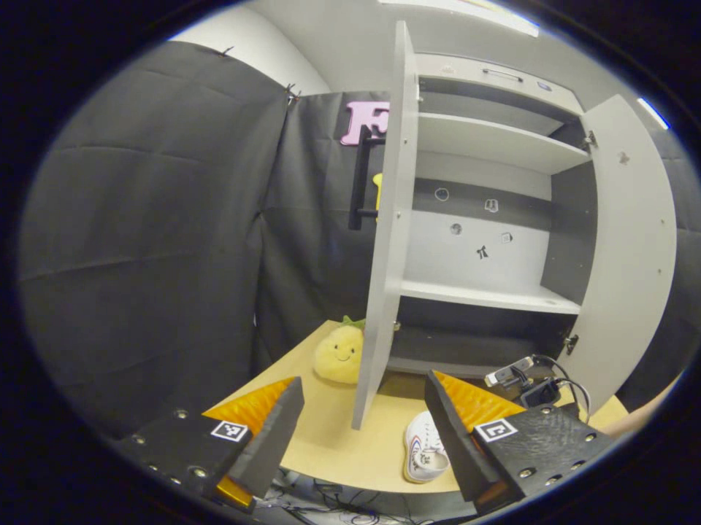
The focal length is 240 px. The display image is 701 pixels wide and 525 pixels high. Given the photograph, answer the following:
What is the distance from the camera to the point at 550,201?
57.8 cm

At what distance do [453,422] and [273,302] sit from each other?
110.3 centimetres

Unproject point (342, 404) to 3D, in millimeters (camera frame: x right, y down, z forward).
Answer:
(-27, 430, 516)

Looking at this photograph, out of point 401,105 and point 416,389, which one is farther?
point 416,389

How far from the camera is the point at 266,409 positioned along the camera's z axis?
0.313ft

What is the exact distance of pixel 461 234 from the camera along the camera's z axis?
2.370ft

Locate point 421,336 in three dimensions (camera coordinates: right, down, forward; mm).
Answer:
(220, 264, 671)

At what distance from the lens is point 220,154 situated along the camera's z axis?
31.40 inches

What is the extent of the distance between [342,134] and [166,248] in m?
0.94

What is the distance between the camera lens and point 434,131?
1.739 feet

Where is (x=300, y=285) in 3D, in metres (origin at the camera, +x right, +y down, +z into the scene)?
(-0.233, 0.120, 1.057)

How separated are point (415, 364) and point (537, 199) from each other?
744 millimetres

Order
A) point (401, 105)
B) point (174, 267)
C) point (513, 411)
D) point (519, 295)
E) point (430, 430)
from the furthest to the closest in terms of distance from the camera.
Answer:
point (174, 267), point (519, 295), point (430, 430), point (401, 105), point (513, 411)

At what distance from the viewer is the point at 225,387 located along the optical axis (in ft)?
2.90

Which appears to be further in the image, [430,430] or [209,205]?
[209,205]

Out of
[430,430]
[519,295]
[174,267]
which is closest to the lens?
[430,430]

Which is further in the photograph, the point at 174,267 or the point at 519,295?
the point at 174,267

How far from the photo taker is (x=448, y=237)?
2.428ft

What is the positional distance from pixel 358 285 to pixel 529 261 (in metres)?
0.69

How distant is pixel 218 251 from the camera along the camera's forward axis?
840mm

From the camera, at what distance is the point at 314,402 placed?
1.701 ft

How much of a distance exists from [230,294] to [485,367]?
100.9cm

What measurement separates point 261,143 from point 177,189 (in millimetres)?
469
